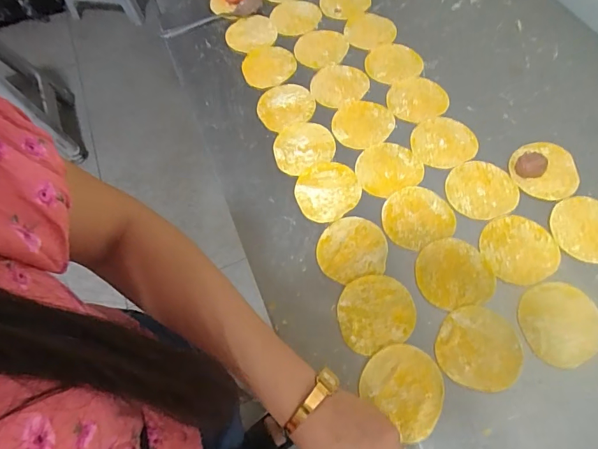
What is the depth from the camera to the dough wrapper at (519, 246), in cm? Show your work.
Edges: (479, 250), (559, 250)
Real size across the line of sight ≈ 9.2 cm
Size in the image = 559 − 479 = 80 px
Focal length ≈ 420 px
Distance from the camera = focal length × real size / size in the image = 420 × 9.2 / 80 = 48.3 cm
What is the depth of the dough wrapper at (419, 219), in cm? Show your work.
Edges: (381, 219), (456, 219)
Real size across the line of sight ≈ 9.1 cm
Size in the image = 456 − 381 = 75 px
Distance from the camera = focal length × real size / size in the image = 420 × 9.1 / 75 = 51.0 cm
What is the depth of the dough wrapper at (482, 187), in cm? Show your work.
Edges: (444, 191), (519, 191)
Real size across the line of sight ≈ 9.2 cm
Size in the image = 519 − 444 = 75 px
Distance from the camera = focal length × real size / size in the image = 420 × 9.2 / 75 = 51.5 cm
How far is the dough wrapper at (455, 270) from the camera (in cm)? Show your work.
Edges: (415, 277), (495, 277)
Real size across the line of sight ≈ 9.0 cm
Size in the image = 495 − 415 = 80 px
Distance from the camera = focal length × real size / size in the image = 420 × 9.0 / 80 = 47.2 cm
